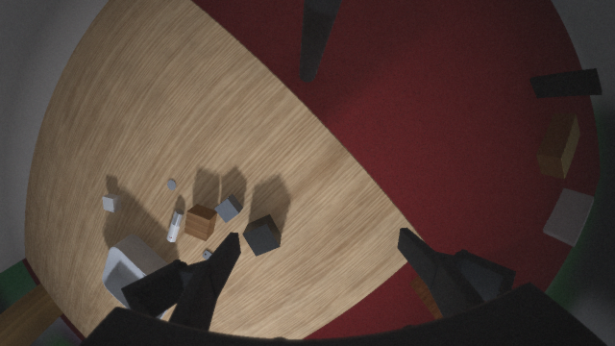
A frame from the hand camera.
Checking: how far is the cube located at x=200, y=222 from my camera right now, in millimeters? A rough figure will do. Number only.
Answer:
313
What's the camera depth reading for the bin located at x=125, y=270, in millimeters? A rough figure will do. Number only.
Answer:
361
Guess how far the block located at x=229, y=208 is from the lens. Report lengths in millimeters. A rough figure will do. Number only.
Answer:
323
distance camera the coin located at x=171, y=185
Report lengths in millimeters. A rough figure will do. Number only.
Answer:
339
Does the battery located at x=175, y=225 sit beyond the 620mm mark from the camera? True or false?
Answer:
False.
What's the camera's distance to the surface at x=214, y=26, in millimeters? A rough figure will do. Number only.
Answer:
301
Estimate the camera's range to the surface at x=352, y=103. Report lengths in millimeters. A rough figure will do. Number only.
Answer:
1156
